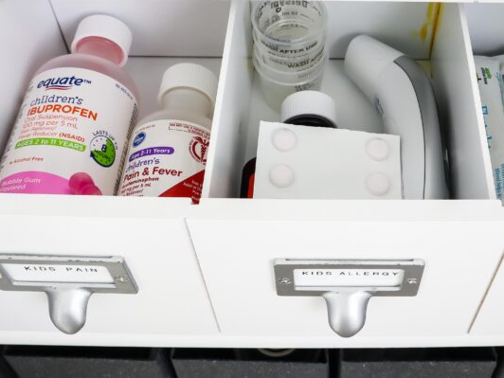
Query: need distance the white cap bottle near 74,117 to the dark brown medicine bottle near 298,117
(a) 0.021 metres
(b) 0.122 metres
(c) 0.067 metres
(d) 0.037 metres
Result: b
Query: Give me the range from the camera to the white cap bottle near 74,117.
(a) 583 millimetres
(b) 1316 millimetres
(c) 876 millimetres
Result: a
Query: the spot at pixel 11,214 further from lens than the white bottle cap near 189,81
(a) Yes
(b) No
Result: b
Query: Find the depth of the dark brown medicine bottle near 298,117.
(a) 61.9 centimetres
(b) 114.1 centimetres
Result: a
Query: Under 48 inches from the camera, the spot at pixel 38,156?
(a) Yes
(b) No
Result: a
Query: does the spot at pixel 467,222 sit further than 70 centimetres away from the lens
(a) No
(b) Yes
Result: a
